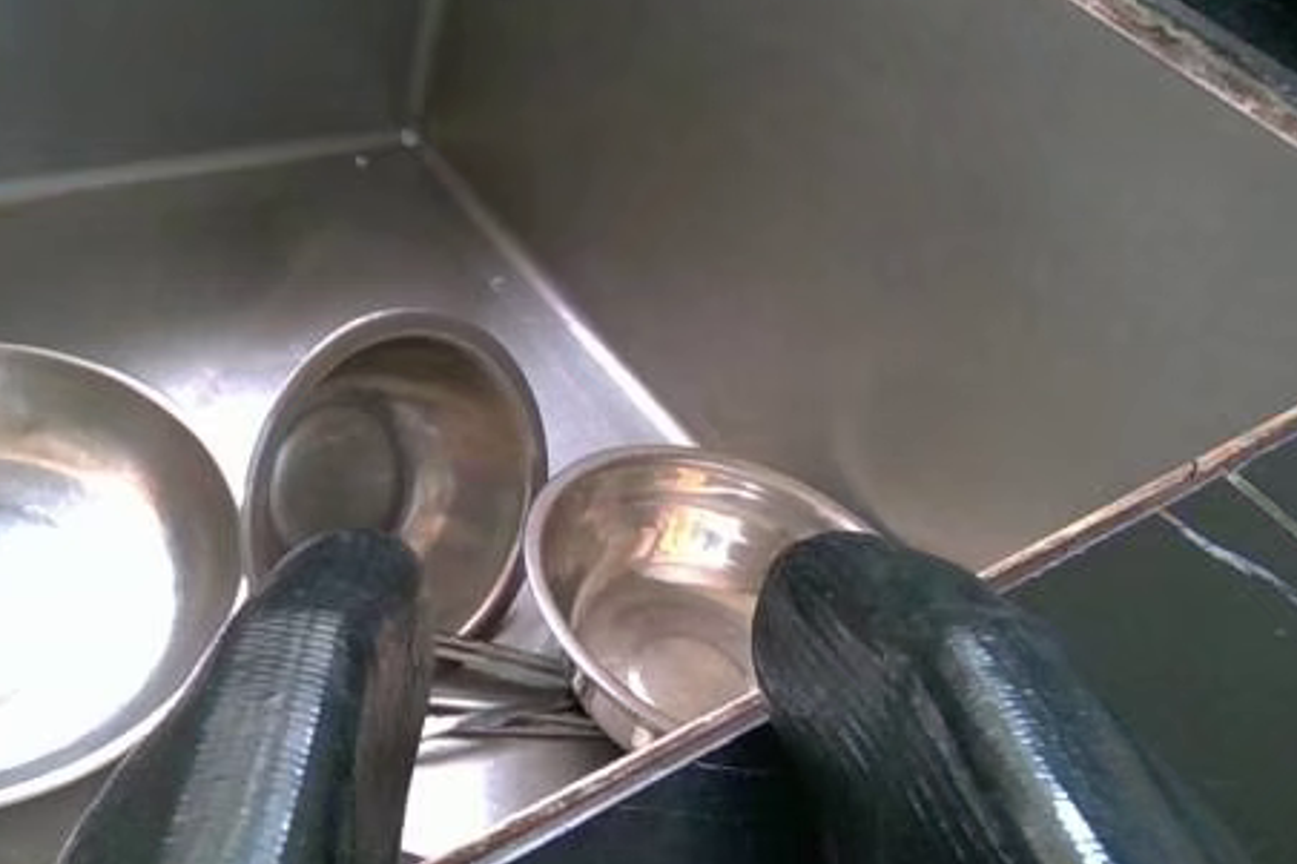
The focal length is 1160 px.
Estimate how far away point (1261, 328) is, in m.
0.304
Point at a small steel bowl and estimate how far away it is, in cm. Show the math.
Position in the image: (406, 432)
Opposite edges: (266, 427), (532, 497)
Size in the image = sqrt((532 - 266)^2 + (497 - 427)^2) = 275 px
Real size: about 9.9 cm
Depth = focal length * real size / size in the image = 1160 * 9.9 / 275 = 41.8 cm
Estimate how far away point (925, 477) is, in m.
0.409
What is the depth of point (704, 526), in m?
0.428
